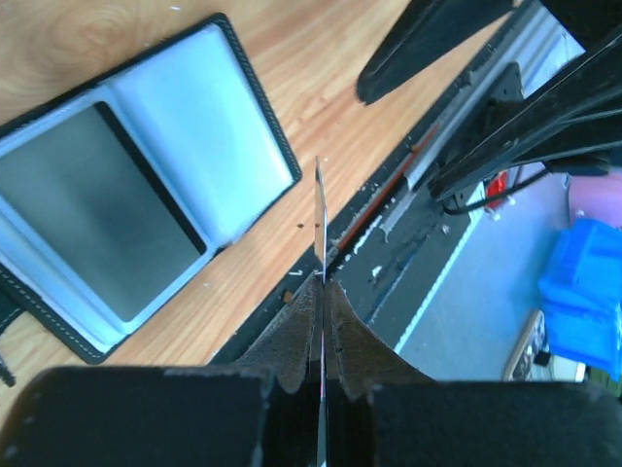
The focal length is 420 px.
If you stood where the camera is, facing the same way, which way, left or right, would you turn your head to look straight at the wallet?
Left.
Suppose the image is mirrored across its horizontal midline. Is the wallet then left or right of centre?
Left.
